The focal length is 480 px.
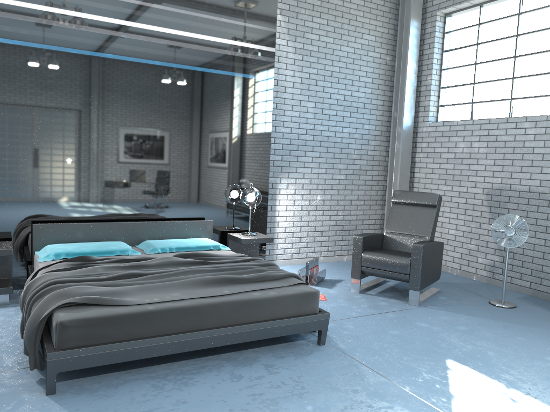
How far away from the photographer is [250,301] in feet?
10.8

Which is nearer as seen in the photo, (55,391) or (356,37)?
(55,391)

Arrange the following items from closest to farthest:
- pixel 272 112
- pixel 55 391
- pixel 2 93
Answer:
pixel 55 391, pixel 2 93, pixel 272 112

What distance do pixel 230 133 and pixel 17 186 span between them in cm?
228

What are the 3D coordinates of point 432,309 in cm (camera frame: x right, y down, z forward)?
(154, 101, 466)

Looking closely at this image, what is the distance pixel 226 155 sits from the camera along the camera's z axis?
556 centimetres

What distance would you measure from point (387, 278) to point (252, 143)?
221 centimetres

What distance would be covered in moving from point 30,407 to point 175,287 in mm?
1131

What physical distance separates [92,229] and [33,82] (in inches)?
59.0

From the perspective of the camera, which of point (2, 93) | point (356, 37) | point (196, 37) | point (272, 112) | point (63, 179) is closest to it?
point (2, 93)

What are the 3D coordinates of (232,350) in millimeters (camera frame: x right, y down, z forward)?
(-303, 1037, 3426)

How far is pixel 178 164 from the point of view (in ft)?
17.4

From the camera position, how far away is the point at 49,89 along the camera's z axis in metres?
4.58

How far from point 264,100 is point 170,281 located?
3.02m

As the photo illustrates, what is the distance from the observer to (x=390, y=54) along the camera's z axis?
6.82m

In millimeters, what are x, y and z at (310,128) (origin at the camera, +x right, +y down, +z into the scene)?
(463, -1022, 6271)

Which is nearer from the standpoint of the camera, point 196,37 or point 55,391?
point 55,391

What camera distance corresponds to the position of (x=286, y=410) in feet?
8.64

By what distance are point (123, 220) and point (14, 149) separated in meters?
1.23

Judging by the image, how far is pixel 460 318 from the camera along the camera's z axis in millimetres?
4396

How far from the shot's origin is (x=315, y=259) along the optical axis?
18.1 feet

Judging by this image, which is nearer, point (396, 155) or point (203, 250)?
point (203, 250)

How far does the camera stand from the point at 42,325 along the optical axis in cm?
284
